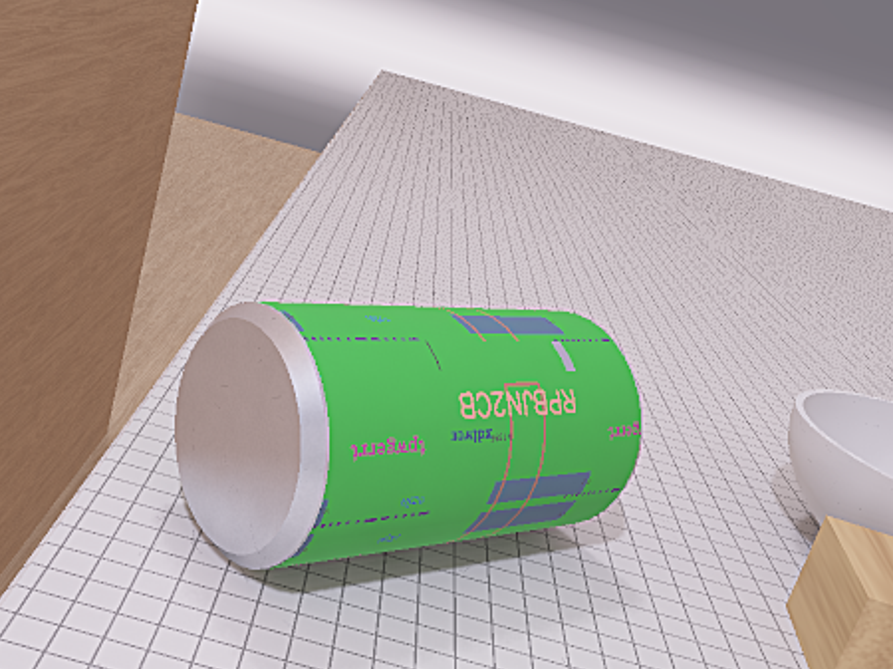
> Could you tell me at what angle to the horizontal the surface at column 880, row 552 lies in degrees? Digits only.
0
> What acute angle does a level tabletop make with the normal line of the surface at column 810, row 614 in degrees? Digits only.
0
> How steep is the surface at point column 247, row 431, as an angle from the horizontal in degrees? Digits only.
90
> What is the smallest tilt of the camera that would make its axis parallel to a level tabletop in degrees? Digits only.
17
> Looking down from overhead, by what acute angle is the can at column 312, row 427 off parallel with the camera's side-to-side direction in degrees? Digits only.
40
